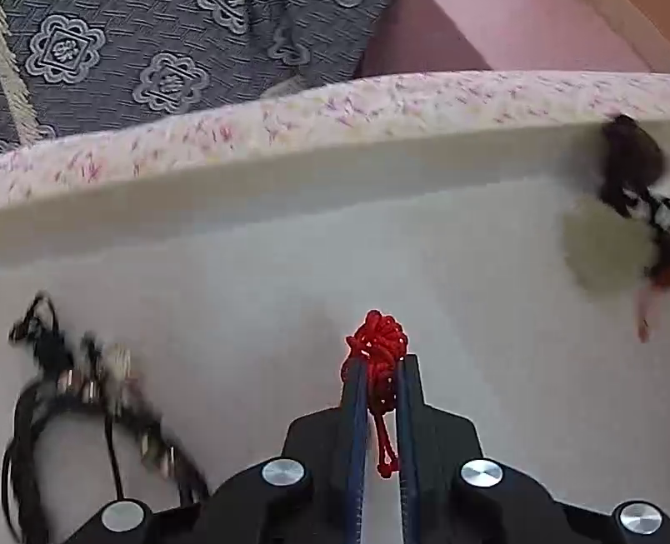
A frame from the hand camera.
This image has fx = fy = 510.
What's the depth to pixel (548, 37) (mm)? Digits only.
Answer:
383
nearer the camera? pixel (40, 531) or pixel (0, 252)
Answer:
pixel (40, 531)
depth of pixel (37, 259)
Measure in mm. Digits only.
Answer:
161
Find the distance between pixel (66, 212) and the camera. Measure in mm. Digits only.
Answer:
150
